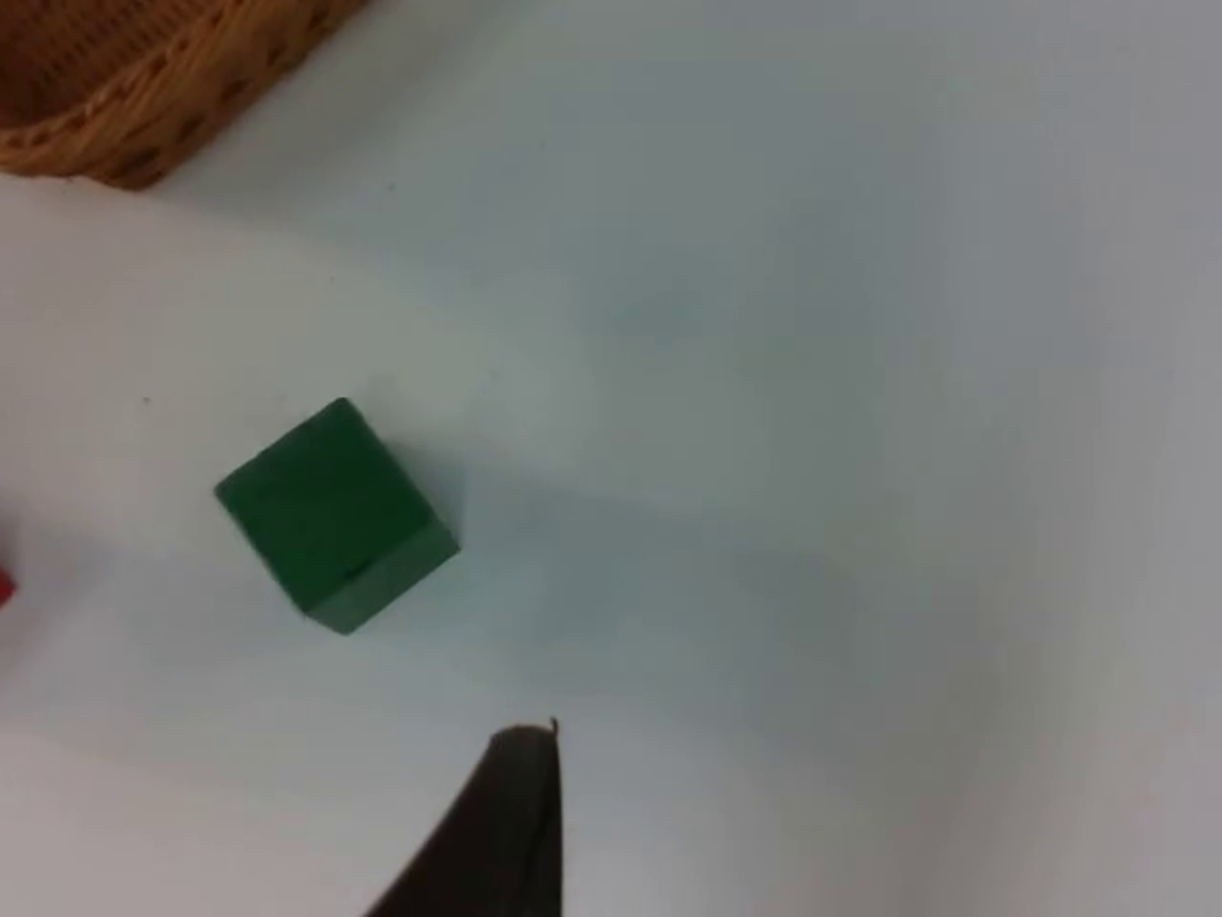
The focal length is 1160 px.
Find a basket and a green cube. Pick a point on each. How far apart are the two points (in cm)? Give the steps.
Basket: at (117, 86), depth: about 36.4 cm
Green cube: at (346, 533), depth: about 34.1 cm
Offset across the image: about 15.7 cm
Depth offset = 36.4 - 34.1 = 2.3 cm
Total distance = sqrt(offset across the image^2 + depth offset^2) = sqrt(15.7^2 + 2.3^2) = 15.9 cm
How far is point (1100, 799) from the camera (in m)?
0.36
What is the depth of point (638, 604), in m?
0.38
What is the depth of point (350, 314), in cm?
41.4
